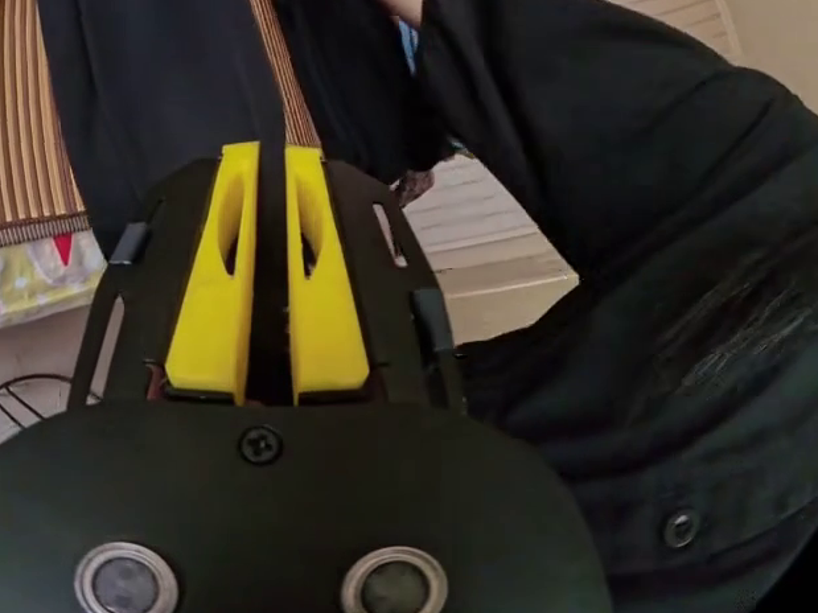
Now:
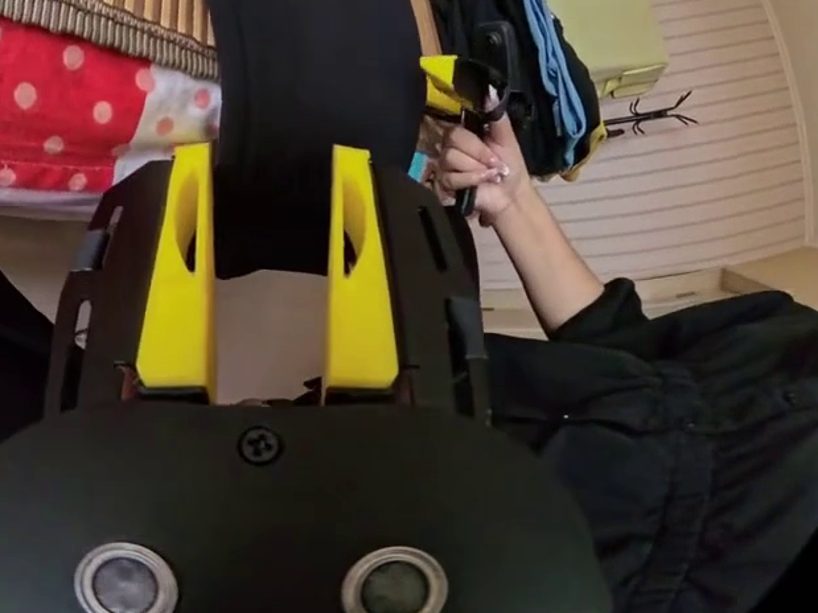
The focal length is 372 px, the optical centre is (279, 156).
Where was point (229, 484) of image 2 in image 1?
on the gripper
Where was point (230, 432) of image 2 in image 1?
on the gripper
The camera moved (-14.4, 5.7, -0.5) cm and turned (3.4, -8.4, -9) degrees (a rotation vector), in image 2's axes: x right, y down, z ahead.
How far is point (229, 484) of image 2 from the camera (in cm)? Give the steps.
In image 1: it moves with the camera, so can't triangulate
Estimated depth ≈ 4.0 cm
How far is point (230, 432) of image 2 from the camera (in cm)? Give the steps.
In image 1: it moves with the camera, so can't triangulate
Estimated depth ≈ 4.7 cm
